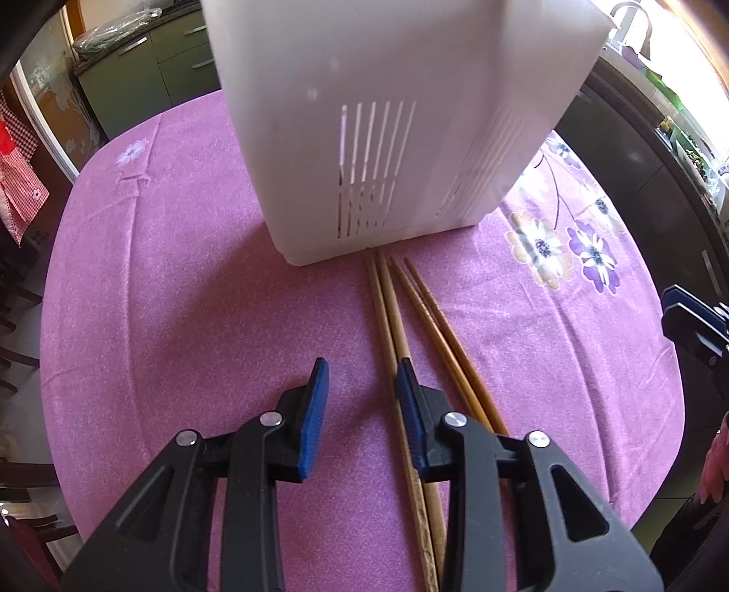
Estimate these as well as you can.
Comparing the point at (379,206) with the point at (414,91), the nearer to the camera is the point at (414,91).
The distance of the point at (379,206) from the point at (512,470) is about 5 in.
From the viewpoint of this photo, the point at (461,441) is 3 in away.
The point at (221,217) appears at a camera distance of 6 in.
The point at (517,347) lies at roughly 6 in from the camera.
